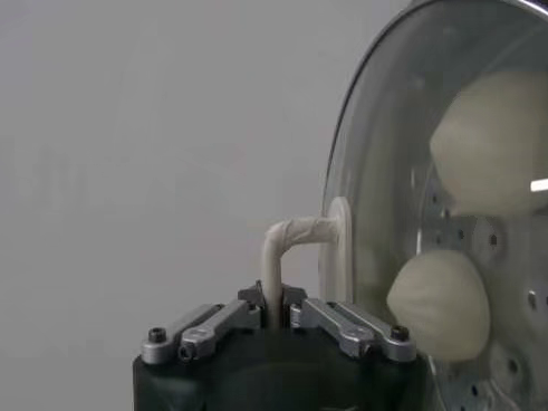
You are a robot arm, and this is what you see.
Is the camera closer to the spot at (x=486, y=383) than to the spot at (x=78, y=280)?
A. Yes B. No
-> A.
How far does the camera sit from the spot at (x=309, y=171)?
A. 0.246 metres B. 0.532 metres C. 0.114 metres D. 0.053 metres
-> B.
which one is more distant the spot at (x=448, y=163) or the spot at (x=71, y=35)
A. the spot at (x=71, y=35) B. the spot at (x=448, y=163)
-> A.
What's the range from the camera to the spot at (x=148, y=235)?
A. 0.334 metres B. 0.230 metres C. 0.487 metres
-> C.
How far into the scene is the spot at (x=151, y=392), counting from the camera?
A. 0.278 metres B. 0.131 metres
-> B.
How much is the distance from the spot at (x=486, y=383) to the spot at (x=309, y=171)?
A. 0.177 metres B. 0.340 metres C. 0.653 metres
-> B.
